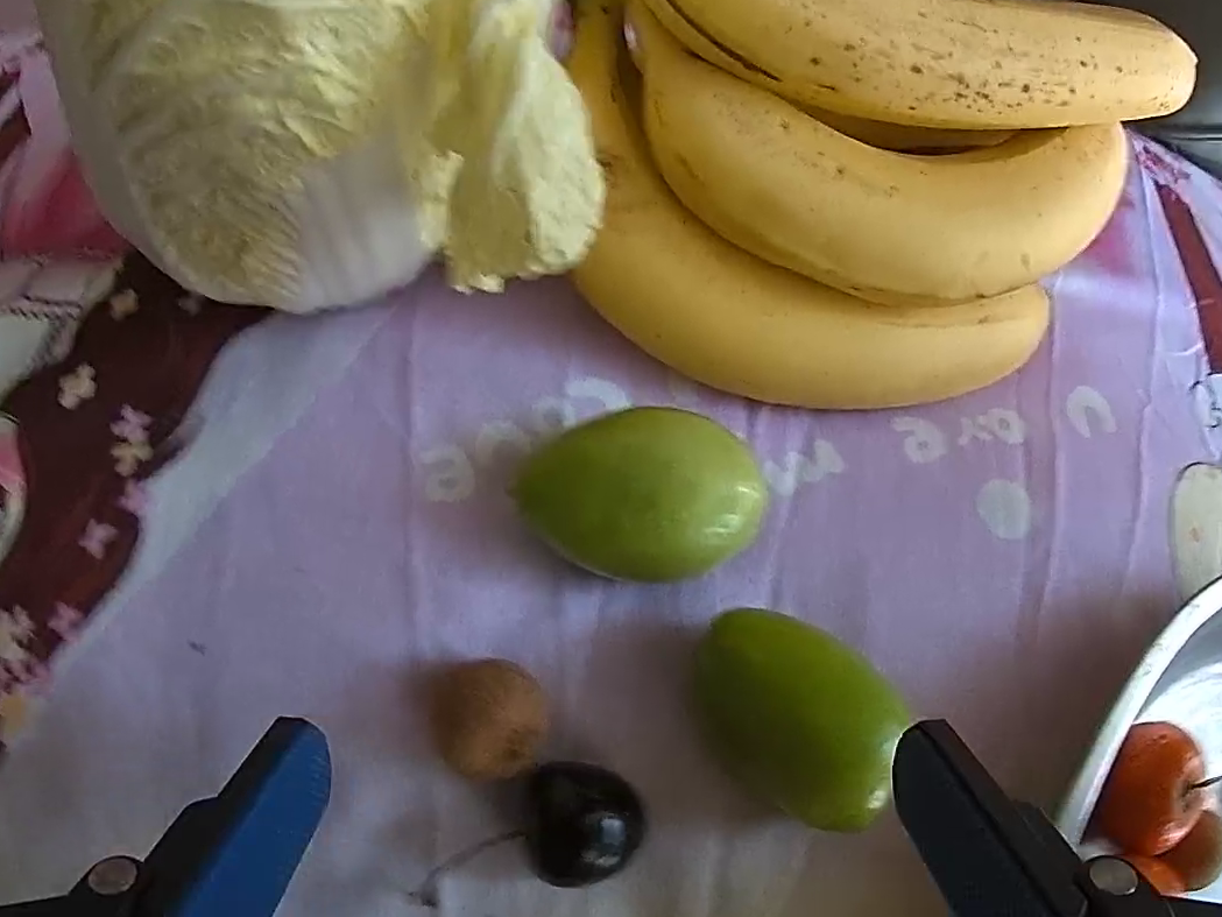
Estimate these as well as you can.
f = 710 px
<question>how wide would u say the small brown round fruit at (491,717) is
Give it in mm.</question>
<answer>Something like 24 millimeters.</answer>
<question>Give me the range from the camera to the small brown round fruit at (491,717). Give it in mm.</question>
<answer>Maybe 137 millimeters.</answer>
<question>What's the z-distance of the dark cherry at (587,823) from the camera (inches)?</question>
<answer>About 5.3 inches from the camera.</answer>
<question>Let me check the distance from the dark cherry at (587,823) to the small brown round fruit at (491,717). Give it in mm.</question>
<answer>roughly 29 millimeters</answer>
